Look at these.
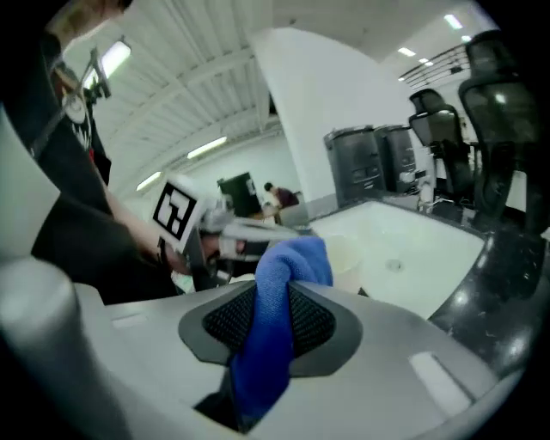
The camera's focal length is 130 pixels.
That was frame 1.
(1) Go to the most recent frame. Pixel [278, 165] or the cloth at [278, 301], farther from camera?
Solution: pixel [278, 165]
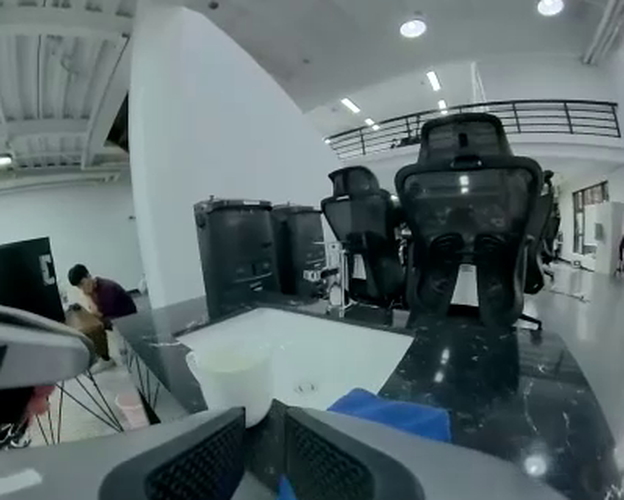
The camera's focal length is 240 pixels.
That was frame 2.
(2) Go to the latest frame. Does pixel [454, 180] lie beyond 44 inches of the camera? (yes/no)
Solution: no
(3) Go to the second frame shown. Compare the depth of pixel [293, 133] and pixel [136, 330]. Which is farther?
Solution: pixel [293, 133]
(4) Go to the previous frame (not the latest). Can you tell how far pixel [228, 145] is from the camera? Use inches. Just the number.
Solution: 138.6
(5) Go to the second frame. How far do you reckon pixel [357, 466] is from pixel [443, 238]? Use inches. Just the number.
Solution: 38.4
